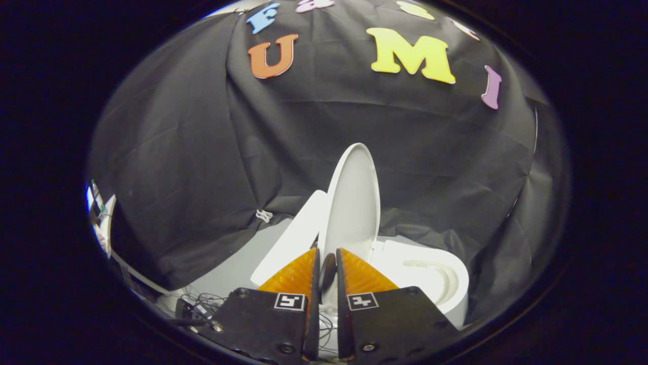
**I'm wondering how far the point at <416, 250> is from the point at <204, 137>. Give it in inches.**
Just about 49.7 in.

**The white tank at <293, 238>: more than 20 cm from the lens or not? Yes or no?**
Yes.

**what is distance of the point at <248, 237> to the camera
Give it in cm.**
About 98.5 cm.

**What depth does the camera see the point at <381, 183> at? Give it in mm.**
Approximately 930 mm.

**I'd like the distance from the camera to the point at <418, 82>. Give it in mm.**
It's roughly 507 mm from the lens.

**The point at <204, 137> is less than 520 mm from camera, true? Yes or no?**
No.

